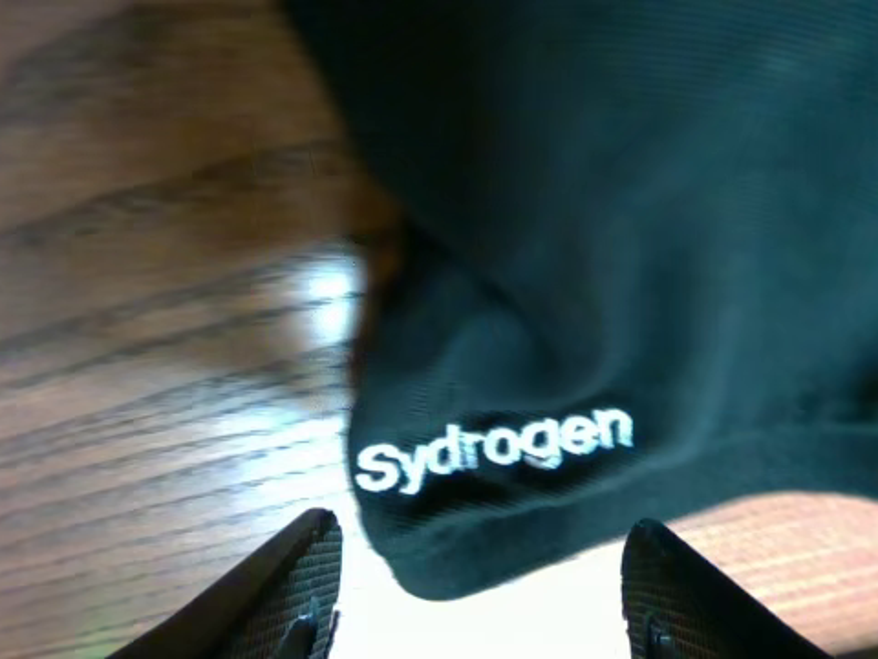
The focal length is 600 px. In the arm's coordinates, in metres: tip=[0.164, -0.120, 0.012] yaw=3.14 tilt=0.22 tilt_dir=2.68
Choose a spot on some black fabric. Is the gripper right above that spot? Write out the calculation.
Black fabric: at (730, 191)
Spot straight below the gripper: (466, 475)
Gap right in the image: about 0.046 m
Gap up in the image: about 0.047 m
Image right, in the arm's axes = (cos(yaw), sin(yaw)) = (cos(3.14), sin(3.14)) = (-1.000, 0.002)
Image up, in the arm's axes = (-sin(yaw), cos(yaw)) = (-0.002, -1.000)
Move = gap right * image right + gap up * image up = 0.046 * (-1.000, 0.002) + 0.047 * (-0.002, -1.000) = (-0.046, -0.047) m
Goal = tip + move = (0.164, -0.120) + (-0.046, -0.047) = (0.118, -0.167) m
Distance to move = sqrt((-0.046)^2 + (-0.047)^2) = 0.066 m
Lined up (within 0.02 m)? 0.066 >= 0.02, so no
